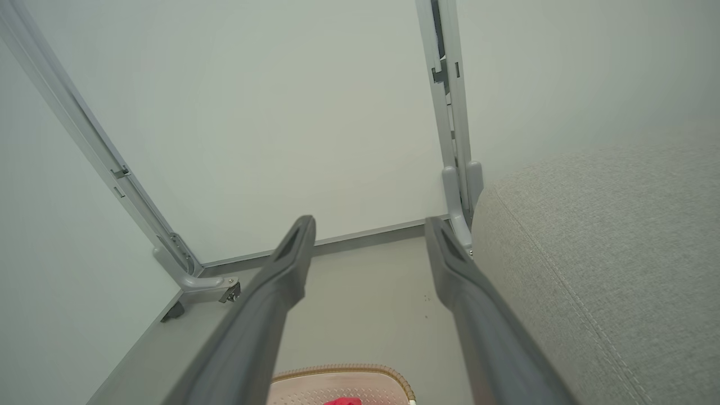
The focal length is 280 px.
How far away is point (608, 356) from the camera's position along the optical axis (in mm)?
208

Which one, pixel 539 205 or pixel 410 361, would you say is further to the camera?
pixel 410 361

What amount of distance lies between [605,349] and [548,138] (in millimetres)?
646

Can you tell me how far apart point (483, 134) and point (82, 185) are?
41.55 inches

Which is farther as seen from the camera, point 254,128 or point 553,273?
point 254,128

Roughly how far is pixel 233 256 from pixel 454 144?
2.760 ft

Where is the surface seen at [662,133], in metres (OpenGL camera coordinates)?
(0.449, 0.102, -0.382)

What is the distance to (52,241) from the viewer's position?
61.0 cm

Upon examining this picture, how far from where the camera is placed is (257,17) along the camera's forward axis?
63.7 cm

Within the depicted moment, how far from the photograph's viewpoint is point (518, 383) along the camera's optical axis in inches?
2.12

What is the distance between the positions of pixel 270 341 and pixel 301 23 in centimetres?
73.7

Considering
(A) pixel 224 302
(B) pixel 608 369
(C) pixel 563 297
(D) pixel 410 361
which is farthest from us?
(A) pixel 224 302

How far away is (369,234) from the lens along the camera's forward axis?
909 millimetres

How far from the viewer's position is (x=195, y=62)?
0.693 metres

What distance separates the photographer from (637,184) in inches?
12.11

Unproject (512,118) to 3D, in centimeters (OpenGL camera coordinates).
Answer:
(39.3, 21.5, -69.5)

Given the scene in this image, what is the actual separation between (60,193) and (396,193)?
860 millimetres

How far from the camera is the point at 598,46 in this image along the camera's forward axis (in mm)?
599

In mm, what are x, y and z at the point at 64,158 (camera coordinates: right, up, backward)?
(-735, 110, -658)

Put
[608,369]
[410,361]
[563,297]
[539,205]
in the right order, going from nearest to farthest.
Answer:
[608,369] → [563,297] → [539,205] → [410,361]

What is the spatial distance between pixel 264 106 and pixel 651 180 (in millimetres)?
768

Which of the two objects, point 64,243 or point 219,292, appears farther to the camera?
point 219,292

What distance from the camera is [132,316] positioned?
75.3 cm
